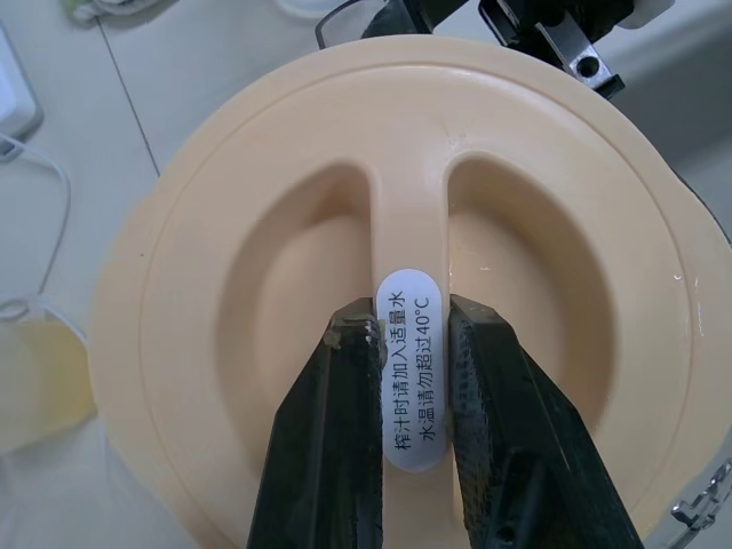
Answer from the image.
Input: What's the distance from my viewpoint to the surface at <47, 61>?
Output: 0.343 metres
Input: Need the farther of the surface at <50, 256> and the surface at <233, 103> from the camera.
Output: the surface at <50, 256>
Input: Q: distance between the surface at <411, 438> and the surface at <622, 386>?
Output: 0.046 metres
